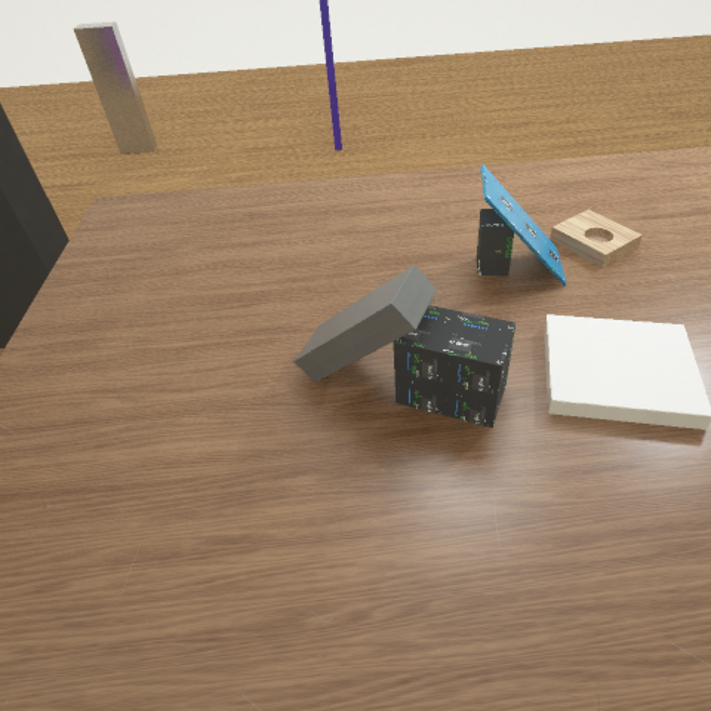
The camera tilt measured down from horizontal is 43 deg.
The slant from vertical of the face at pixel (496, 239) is 0 deg.
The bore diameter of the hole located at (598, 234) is 4.1 centimeters.
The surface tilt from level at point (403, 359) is 90 deg.
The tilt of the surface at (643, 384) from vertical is 90 deg.
